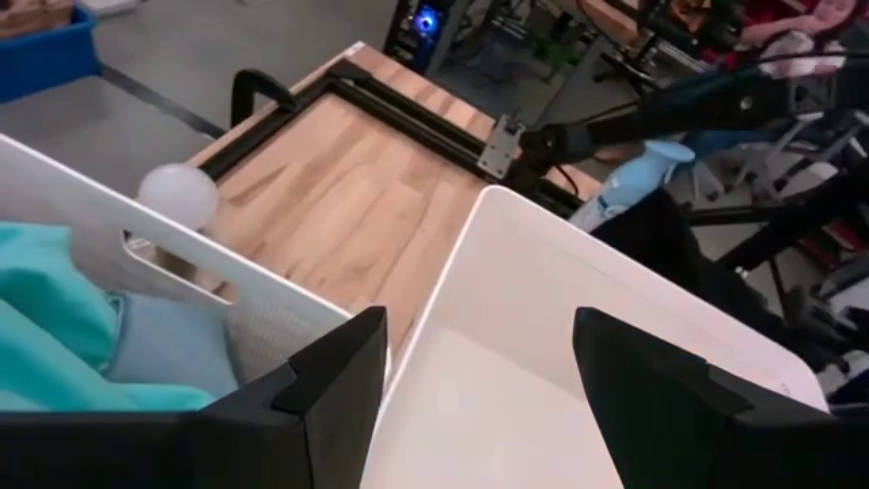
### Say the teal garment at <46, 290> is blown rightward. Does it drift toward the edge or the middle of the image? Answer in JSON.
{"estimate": "the middle"}

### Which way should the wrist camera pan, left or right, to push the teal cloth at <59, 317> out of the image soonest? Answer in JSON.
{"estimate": "right"}

